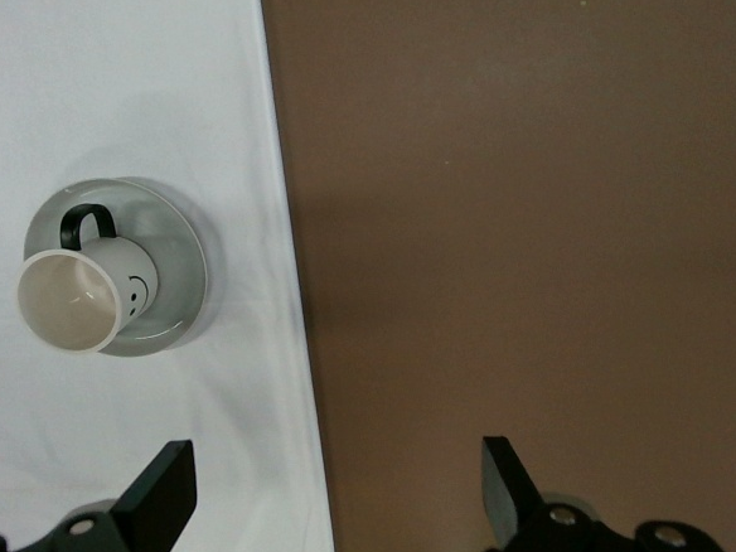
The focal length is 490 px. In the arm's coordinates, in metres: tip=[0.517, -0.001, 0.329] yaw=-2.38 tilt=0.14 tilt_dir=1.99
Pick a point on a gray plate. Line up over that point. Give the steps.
Gray plate: at (182, 261)
Going straight down, the gripper lands at: (372, 247)
Error right in the image ≈ -0.191 m
Error up in the image ≈ -0.012 m
Image right, in the arm's axes = (cos(yaw), sin(yaw)) = (cos(-2.38), sin(-2.38)) = (-0.724, -0.690)
Image up, in the arm's axes = (-sin(yaw), cos(yaw)) = (0.690, -0.724)
Move = error right × image right + error up × image up = -0.191 × (-0.724, -0.690) + (-0.012) × (0.690, -0.724) = (0.130, 0.140) m
New position = tip + move = (0.517, -0.001) + (0.130, 0.140) = (0.647, 0.139) m
Length of the move = √(0.130² + 0.140²) = 0.191 m
Lined up before moving (within 0.02 m)? 0.191 ≥ 0.02, so no
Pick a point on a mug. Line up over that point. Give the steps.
Mug: at (85, 298)
Going straight down, the gripper lands at: (372, 247)
Error right in the image ≈ -0.301 m
Error up in the image ≈ -0.052 m
Image right, in the arm's axes = (cos(yaw), sin(yaw)) = (cos(-2.38), sin(-2.38)) = (-0.724, -0.690)
Image up, in the arm's axes = (-sin(yaw), cos(yaw)) = (0.690, -0.724)
Move = error right × image right + error up × image up = -0.301 × (-0.724, -0.690) + (-0.052) × (0.690, -0.724) = (0.182, 0.245) m
New position = tip + move = (0.517, -0.001) + (0.182, 0.245) = (0.699, 0.244) m
Length of the move = √(0.182² + 0.245²) = 0.305 m
Lined up before moving (within 0.02 m)? 0.305 ≥ 0.02, so no
